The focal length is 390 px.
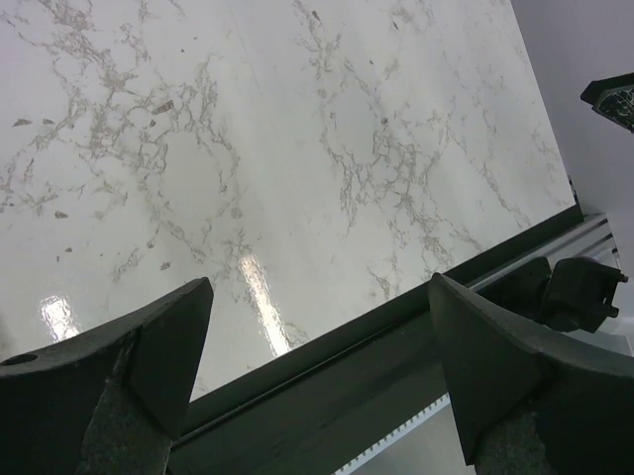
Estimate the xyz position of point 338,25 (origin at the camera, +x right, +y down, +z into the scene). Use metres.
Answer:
(0.021, -0.286, 0.516)

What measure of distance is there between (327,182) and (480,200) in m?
0.26

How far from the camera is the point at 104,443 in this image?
78mm

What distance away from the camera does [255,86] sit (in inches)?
17.95

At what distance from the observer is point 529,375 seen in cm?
7.8

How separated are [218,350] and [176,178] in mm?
187

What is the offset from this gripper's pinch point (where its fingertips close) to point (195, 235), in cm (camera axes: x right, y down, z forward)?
(-13.3, -2.3, 26.1)

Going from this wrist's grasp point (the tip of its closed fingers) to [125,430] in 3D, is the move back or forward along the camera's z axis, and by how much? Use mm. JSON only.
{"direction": "back", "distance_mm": 64}

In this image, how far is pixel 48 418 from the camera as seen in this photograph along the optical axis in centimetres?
6.2

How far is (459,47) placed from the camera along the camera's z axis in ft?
2.00

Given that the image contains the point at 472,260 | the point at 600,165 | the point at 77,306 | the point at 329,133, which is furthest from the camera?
the point at 600,165

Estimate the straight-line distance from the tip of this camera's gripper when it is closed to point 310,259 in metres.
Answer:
0.32

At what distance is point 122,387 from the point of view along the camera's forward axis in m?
0.08

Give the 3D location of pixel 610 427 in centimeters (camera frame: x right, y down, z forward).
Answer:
(4.2, 2.8, 5.6)

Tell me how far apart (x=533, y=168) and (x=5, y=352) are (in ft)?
2.44

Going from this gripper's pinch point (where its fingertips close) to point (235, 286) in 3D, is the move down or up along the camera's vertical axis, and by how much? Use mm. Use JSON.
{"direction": "down", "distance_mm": 33}

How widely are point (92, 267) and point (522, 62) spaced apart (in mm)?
728

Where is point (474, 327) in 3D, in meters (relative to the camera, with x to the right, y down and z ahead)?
(0.042, 0.024, 0.107)

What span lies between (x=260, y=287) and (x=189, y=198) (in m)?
0.12

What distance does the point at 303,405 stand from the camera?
17.26 inches

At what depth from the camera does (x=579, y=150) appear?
0.73 meters

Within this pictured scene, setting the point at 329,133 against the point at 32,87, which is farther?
the point at 329,133

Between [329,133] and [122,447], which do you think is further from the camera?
[329,133]

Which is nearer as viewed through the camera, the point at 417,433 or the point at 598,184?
the point at 417,433

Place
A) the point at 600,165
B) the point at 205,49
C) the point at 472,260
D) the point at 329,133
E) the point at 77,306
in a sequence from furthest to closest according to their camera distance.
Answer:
1. the point at 600,165
2. the point at 472,260
3. the point at 329,133
4. the point at 205,49
5. the point at 77,306

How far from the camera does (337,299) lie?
1.555 feet

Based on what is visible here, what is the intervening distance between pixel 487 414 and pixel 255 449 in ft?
1.24
